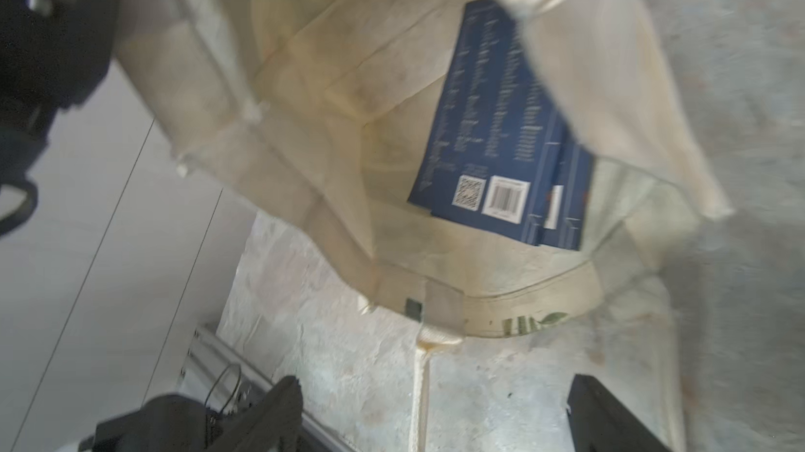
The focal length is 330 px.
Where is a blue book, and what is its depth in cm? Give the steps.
Pixel: (561, 234)
Edges: (552, 186), (587, 193)
Span in the image = √((587 - 552)² + (193 - 186)²) = 36 px
Physical span ≈ 2.5 cm
Depth = focal length · physical span / span in the image = 330 · 2.5 / 36 = 22.9 cm
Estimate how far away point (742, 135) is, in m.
0.199
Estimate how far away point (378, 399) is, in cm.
30.7
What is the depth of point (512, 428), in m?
0.229
